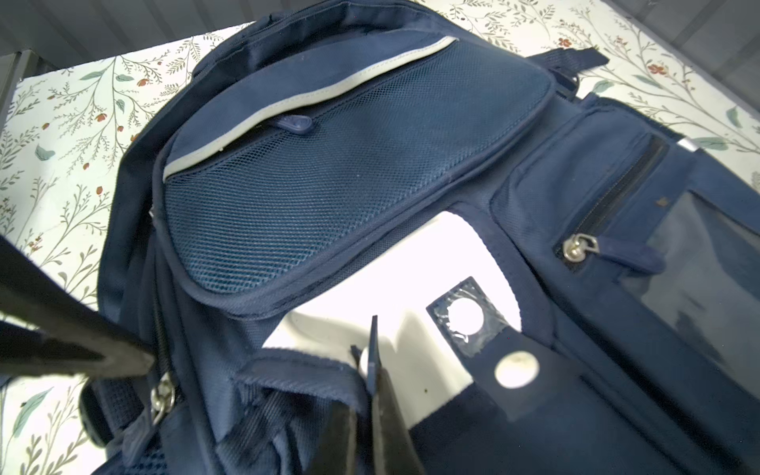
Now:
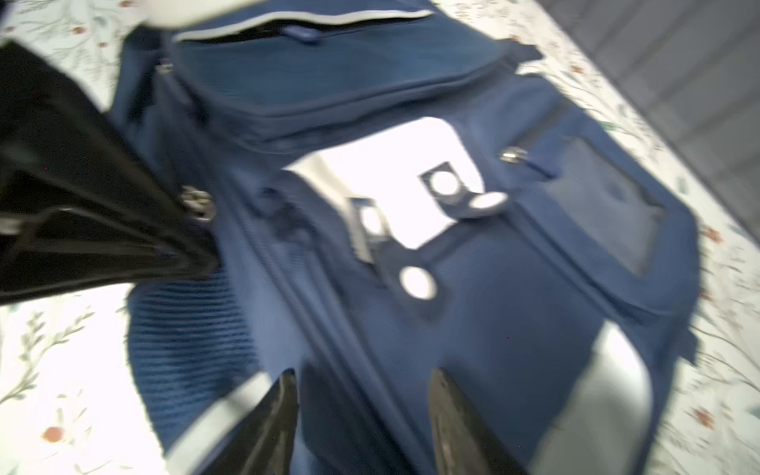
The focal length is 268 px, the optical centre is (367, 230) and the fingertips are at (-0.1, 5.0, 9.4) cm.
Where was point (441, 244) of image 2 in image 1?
[452, 415]
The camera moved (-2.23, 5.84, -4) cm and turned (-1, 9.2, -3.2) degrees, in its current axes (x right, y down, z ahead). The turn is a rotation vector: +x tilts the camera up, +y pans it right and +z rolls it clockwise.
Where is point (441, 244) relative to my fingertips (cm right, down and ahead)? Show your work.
Same point in image 1: (452, 415)
Lens distortion: small
With the camera's turn undone = (452, 415) rotated by (1, -9.2, 3.2) degrees = (396, 405)
Parallax in y = 405 − 244 = 161 px
Pixels from centre = 405 − 230 = 175 px
Depth = (focal length × move down − pixels from centre × move ahead) ÷ parallax = (268 × 5.84 − 175 × (-4)) ÷ 161 = (1565.12 − (-700)) ÷ 161 = 2265.12 ÷ 161 = 14.1 cm
Right of the camera = (x − centre x) × depth ÷ focal length = (441 − 367) × 14.1 ÷ 268 = 3.9 cm
Down from the camera = (y − centre y) × depth ÷ focal length = (244 − 230) × 14.1 ÷ 268 = 0.7 cm
From the fingertips = (right, down, depth) − fingertips = (3.9, 0.7, 14.1) − (-0.1, 5.0, 9.4) = (4.0, -4.3, 4.7) cm
Between the fingers? no
